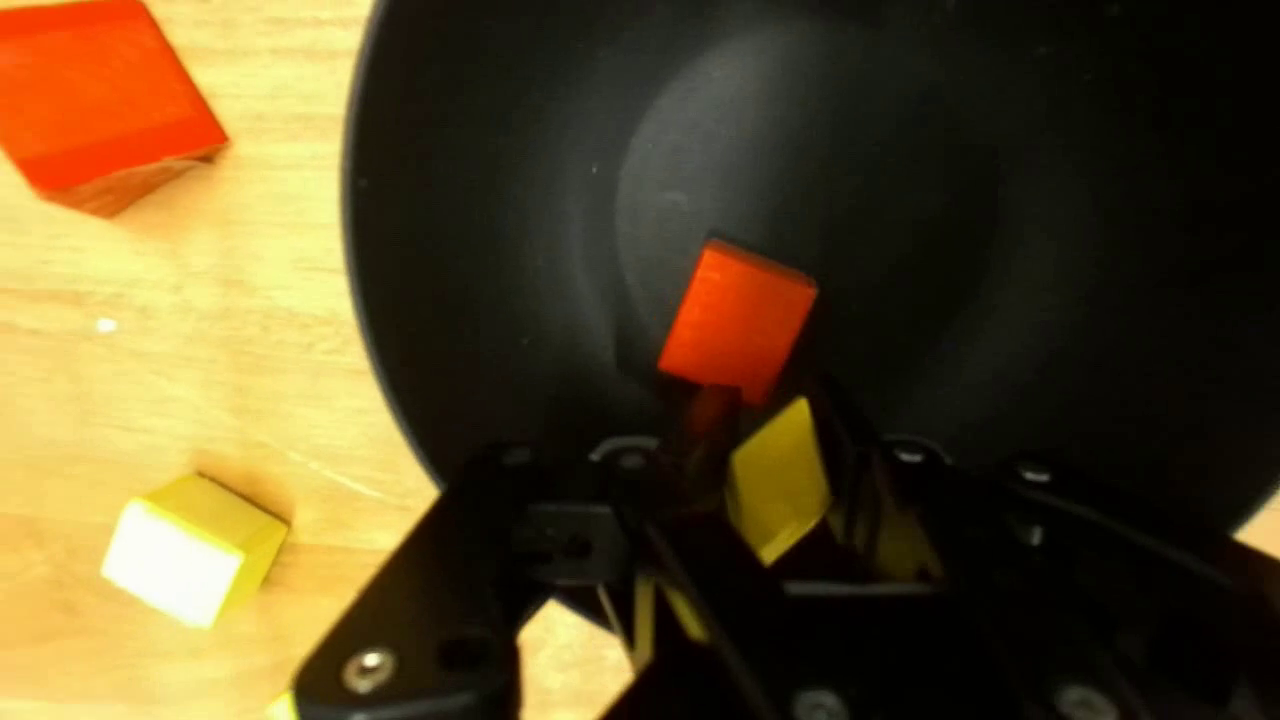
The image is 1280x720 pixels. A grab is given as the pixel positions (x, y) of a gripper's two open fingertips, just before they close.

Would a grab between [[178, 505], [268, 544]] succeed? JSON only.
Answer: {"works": false, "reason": "too_narrow"}

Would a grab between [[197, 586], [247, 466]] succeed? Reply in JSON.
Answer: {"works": true}

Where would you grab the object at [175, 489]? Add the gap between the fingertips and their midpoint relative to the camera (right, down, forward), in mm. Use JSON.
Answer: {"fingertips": [[131, 489], [315, 560]], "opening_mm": 60, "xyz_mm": [-126, 48, 221]}

